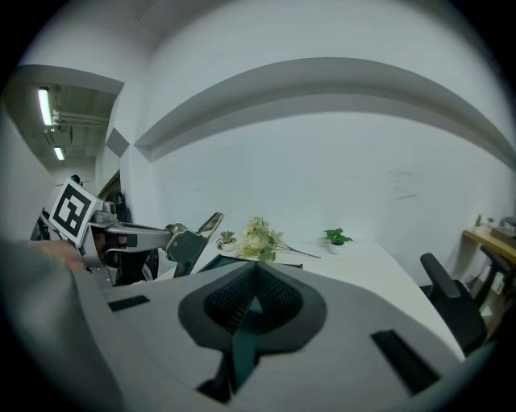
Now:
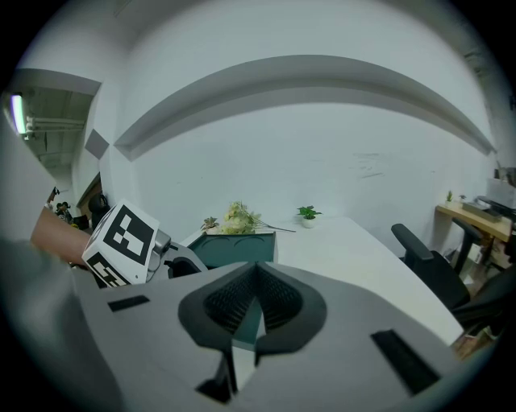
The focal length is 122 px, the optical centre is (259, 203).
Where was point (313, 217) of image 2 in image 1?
[341, 243]
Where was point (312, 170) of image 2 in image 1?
[343, 189]
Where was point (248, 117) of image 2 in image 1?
[276, 125]
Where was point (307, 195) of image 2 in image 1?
[336, 217]
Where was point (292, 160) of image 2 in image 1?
[322, 176]
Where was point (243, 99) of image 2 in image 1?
[271, 105]
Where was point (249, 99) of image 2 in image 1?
[277, 105]
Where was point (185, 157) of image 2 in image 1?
[206, 164]
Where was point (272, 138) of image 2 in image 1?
[301, 150]
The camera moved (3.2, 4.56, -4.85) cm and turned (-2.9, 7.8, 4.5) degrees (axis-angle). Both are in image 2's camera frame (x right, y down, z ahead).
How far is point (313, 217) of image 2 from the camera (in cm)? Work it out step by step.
Same point in image 1: (341, 243)
Lens distortion: too large to triangulate
Depth ≈ 48.5 cm
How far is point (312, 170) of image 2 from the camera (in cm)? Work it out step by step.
Same point in image 1: (343, 189)
Lens distortion: too large to triangulate
Depth ≈ 52.2 cm
